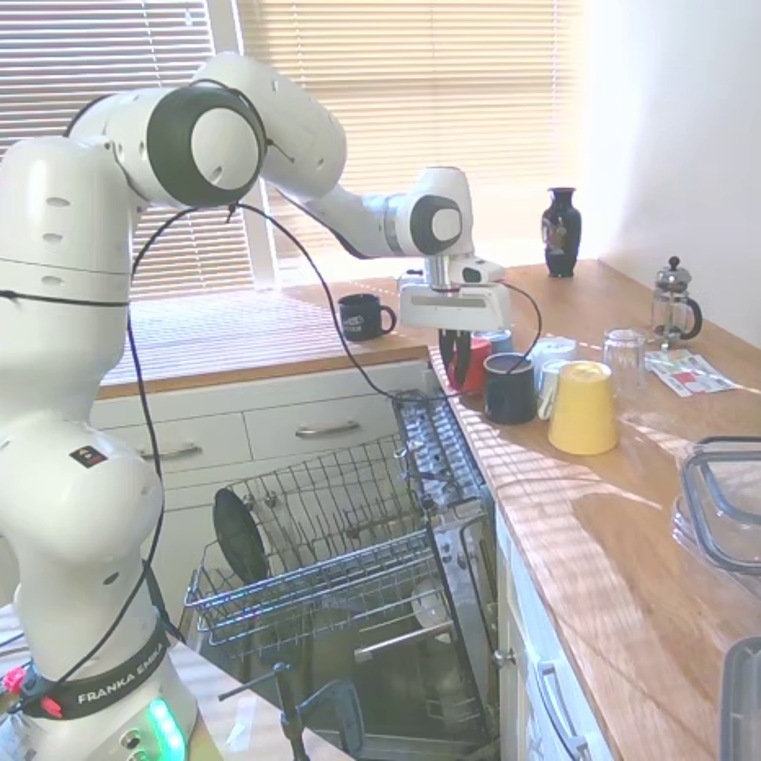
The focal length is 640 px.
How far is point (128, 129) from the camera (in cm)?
55.1
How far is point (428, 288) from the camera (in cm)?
104.2
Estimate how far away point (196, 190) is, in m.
0.553
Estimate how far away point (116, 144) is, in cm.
56.1
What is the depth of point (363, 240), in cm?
94.1
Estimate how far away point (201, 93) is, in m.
0.543
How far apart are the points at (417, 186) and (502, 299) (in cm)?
21.3
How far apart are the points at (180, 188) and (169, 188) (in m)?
0.013
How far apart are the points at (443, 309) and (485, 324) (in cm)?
8.1
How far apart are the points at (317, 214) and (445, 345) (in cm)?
30.7
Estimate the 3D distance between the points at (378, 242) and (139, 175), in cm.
40.2
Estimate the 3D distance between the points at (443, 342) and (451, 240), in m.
0.197
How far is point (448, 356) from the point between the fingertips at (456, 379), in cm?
4.5
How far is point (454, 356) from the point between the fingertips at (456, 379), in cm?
4.6
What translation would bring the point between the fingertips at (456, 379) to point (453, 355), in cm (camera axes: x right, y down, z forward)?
-0.6, -4.1, -2.5
